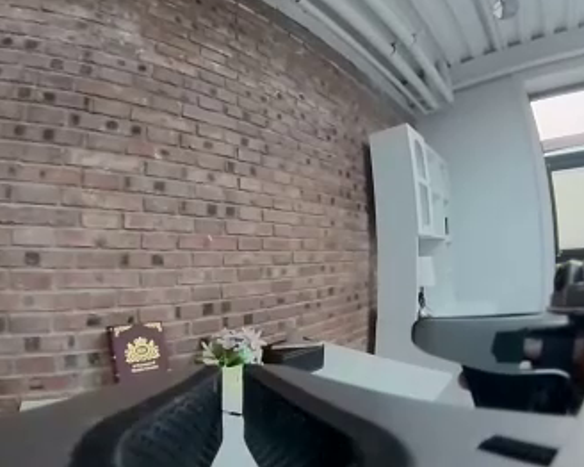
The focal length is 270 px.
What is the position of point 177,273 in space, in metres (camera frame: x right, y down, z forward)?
(-0.363, 0.132, 0.793)

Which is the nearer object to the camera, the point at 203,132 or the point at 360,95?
the point at 203,132

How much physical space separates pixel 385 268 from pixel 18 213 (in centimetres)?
169.7

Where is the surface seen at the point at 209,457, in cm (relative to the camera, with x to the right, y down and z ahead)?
(-2.9, 9.4, 8.9)

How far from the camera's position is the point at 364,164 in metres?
1.724

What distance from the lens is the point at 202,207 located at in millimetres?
872

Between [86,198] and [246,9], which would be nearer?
[86,198]

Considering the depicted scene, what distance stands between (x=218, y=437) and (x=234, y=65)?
1.242 meters

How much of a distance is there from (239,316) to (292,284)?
30.5 centimetres

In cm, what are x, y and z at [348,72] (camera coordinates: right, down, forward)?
(43.1, -112.1, 174.1)

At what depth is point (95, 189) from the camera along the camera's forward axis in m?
0.615

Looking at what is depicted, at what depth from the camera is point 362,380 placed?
848 mm

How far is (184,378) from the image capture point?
0.293 feet

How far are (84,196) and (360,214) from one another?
143.7cm

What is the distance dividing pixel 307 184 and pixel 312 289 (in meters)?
0.501

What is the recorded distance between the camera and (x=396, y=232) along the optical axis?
1.558 meters

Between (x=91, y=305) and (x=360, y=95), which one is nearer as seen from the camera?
(x=91, y=305)

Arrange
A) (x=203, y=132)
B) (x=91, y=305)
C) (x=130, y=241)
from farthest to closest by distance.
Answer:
(x=203, y=132) > (x=130, y=241) > (x=91, y=305)

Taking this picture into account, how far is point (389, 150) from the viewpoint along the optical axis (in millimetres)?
1588

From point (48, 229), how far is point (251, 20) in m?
1.307

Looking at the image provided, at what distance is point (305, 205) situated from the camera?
1.269m

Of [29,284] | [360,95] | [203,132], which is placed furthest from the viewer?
[360,95]

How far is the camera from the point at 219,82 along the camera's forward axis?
952 mm
